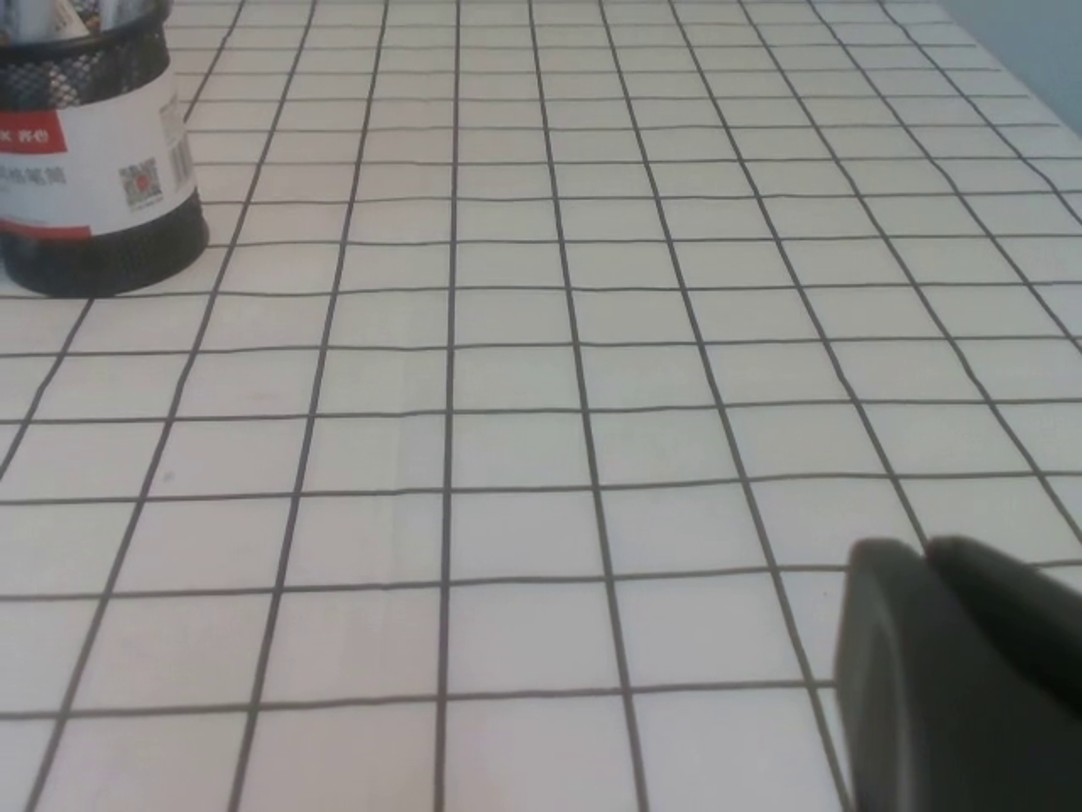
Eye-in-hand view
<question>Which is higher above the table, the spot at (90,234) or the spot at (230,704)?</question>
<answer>It's the spot at (90,234).</answer>
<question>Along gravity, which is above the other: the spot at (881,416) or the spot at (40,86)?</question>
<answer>It's the spot at (40,86).</answer>
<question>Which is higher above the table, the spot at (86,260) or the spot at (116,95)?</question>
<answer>The spot at (116,95) is higher.</answer>
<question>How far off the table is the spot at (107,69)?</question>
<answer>It's 8.6 cm up.</answer>
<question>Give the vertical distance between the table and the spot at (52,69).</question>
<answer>It's 9.0 cm up.</answer>
